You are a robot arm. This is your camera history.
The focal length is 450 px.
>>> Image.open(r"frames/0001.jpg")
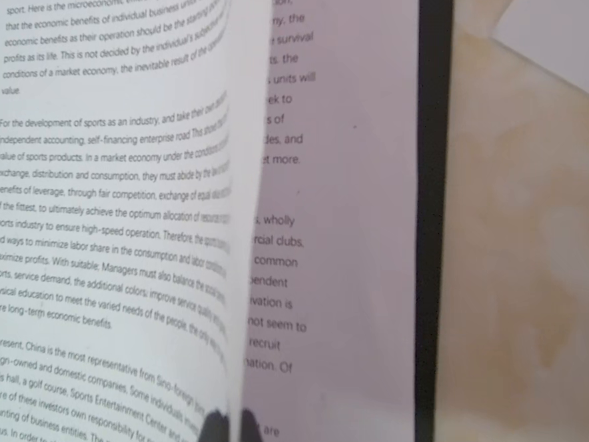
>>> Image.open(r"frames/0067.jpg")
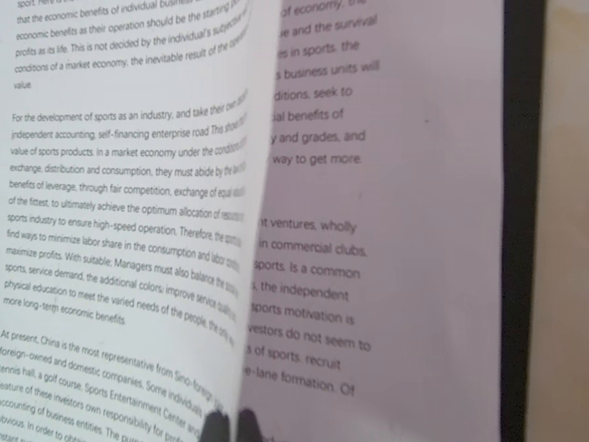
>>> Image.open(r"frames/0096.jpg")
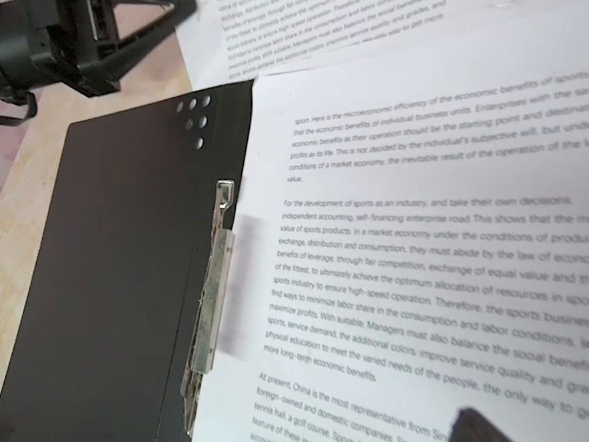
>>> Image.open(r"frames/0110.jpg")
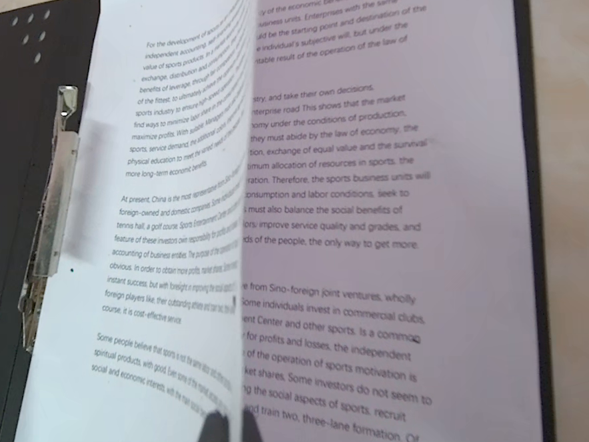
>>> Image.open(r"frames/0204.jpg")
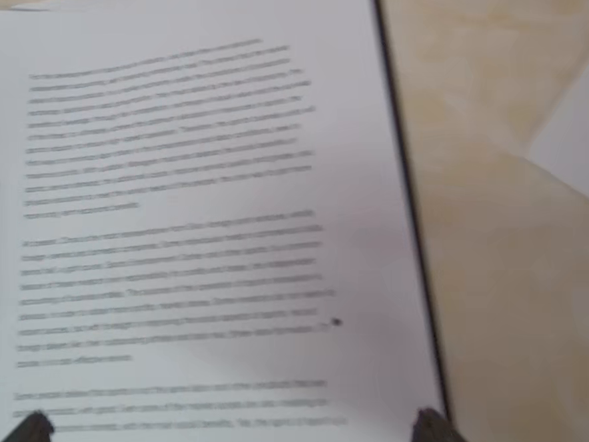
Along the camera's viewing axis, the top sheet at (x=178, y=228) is 7.9 inches out.
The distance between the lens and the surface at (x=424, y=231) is 7.8 inches.
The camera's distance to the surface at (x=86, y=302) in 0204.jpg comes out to 7.8 inches.
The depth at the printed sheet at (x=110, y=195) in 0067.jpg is 6.3 inches.
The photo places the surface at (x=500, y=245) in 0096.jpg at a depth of 7.2 inches.
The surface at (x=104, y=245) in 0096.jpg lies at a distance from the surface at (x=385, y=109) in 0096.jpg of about 9.7 inches.
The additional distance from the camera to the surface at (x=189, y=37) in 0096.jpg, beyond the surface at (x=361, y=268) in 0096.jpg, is 4.2 inches.
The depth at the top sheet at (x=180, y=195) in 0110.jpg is 8.3 inches.
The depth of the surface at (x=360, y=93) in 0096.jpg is 9.5 inches.
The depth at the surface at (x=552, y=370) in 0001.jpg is 5.6 inches.
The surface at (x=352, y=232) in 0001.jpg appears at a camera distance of 5.9 inches.
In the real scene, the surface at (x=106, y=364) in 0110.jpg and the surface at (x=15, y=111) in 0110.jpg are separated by 6.3 inches, point to point.
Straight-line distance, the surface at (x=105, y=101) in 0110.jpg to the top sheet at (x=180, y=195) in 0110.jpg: 3.0 inches.
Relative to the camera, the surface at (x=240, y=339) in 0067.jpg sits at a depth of 5.8 inches.
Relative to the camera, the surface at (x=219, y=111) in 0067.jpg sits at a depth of 5.8 inches.
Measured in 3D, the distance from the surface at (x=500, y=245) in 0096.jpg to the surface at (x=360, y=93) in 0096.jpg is 4.0 inches.
